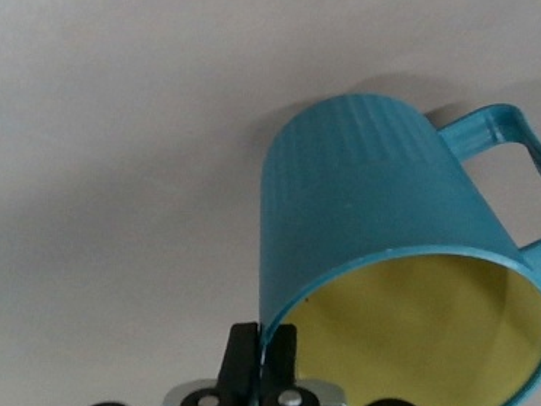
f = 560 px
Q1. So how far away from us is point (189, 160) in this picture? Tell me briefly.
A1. Approximately 26.8 centimetres.

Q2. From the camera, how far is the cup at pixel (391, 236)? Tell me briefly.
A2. Approximately 14.0 centimetres.

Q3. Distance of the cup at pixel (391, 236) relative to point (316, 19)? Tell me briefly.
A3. Roughly 12.5 centimetres in a straight line.

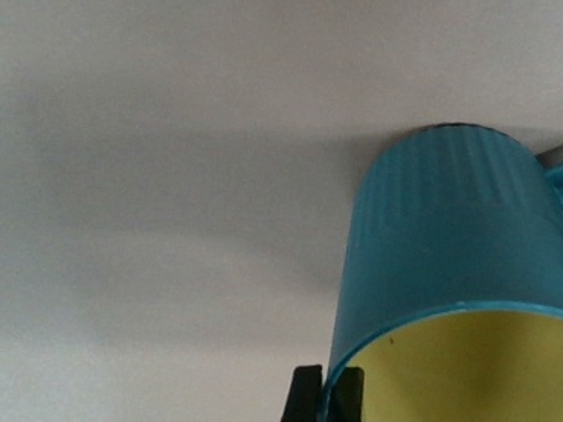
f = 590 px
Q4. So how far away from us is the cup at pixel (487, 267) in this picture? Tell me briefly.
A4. Approximately 13.8 centimetres.

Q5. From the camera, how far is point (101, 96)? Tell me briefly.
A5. Approximately 21.7 centimetres.

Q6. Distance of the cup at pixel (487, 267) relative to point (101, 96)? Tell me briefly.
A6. Roughly 14.7 centimetres in a straight line.

